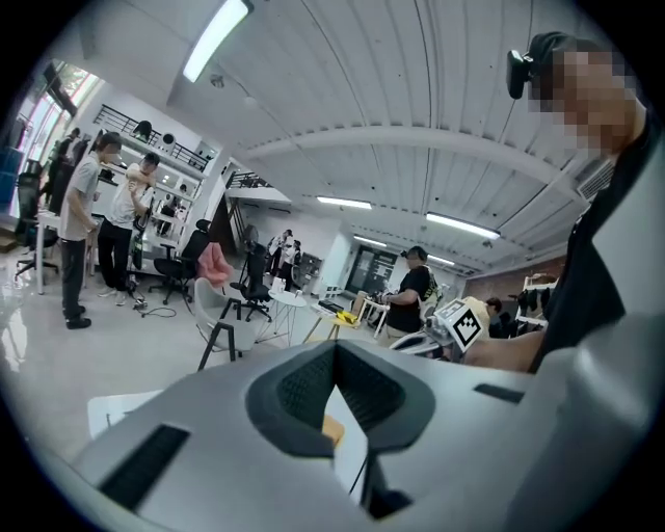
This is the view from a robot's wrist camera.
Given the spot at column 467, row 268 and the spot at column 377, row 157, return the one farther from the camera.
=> spot at column 467, row 268
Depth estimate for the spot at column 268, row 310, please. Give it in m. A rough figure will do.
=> 2.7
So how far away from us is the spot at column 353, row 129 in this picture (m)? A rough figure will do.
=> 1.6
